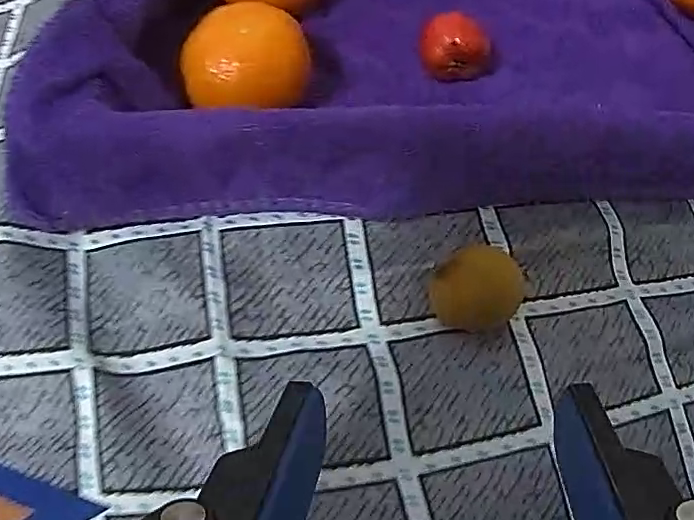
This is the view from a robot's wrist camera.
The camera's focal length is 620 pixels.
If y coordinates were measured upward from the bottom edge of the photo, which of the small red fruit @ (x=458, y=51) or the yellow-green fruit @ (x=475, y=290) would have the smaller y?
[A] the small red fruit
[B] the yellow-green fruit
[B]

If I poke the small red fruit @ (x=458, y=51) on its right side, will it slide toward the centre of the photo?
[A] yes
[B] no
[A]

